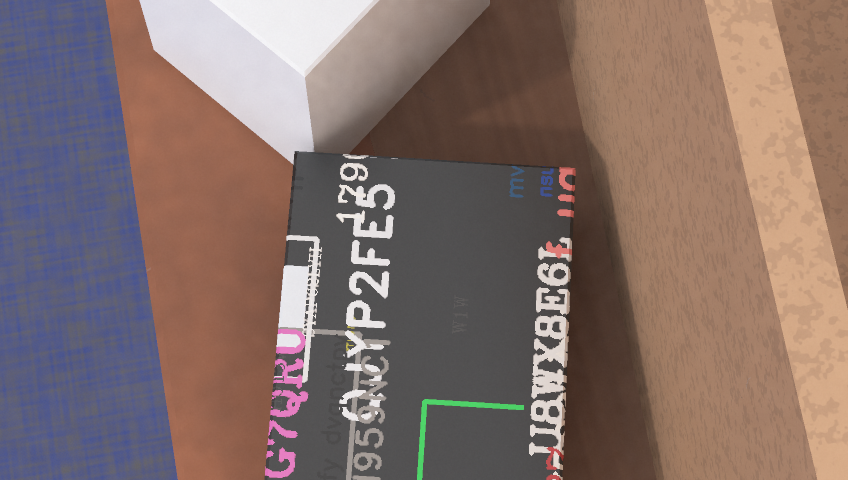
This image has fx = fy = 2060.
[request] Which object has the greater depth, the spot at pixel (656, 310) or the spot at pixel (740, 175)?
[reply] the spot at pixel (656, 310)
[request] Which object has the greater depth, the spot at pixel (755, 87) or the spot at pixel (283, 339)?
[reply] the spot at pixel (283, 339)
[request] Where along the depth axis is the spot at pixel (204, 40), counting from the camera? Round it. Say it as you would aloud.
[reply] fifty centimetres
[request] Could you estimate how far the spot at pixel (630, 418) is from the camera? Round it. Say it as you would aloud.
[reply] fifty-one centimetres
